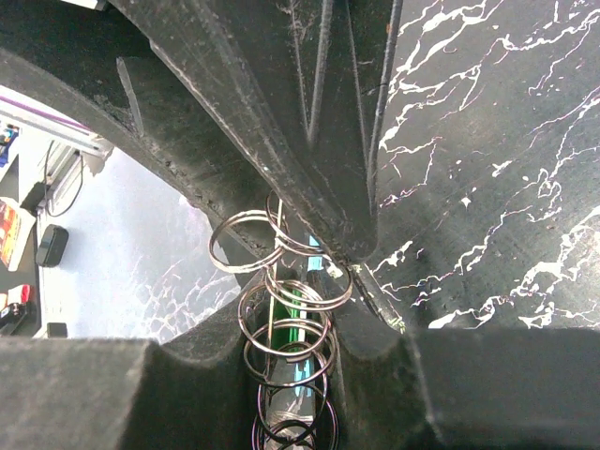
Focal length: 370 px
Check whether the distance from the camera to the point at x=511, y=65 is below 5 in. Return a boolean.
False
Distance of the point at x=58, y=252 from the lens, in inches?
Approx. 27.5 in
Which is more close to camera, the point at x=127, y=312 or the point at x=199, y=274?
The point at x=199, y=274
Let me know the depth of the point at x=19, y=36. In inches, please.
Approx. 3.2 in
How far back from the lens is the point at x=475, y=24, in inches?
Approx. 12.4 in
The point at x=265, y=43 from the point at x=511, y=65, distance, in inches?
Approx. 11.4 in
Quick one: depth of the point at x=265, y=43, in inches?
Approx. 2.9 in
